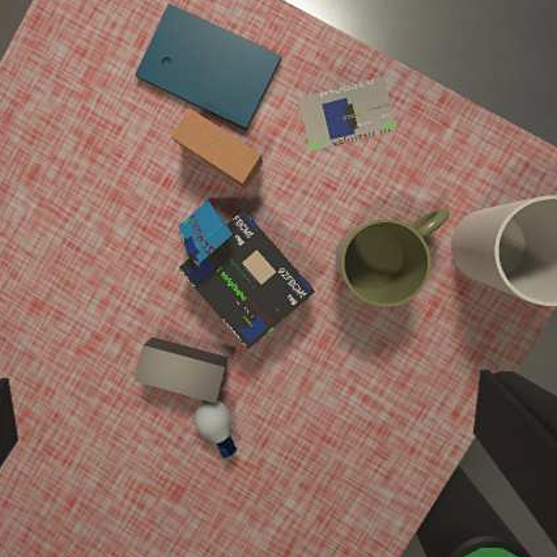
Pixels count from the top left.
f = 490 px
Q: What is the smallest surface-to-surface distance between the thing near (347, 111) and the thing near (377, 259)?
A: About 0.082 m.
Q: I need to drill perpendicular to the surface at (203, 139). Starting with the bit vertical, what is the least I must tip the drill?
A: About 0 deg.
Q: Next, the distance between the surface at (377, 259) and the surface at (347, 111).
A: About 0.148 m.
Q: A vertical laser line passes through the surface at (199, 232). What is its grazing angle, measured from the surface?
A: About 25 deg.
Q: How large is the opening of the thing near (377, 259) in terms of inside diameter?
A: About 0.069 m.
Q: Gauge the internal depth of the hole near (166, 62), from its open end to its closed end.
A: About 0.003 m.
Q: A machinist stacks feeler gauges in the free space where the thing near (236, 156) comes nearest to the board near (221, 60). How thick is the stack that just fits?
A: About 0.012 m.
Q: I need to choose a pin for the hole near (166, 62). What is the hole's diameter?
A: About 0.010 m.
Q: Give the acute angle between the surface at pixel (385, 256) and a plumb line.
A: About 90 deg.
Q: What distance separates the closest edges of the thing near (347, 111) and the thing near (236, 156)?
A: About 0.048 m.
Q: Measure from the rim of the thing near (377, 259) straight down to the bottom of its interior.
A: About 0.066 m.
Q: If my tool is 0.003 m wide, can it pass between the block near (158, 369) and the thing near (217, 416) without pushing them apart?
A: Yes.
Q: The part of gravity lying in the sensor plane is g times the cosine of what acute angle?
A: About 84 deg.
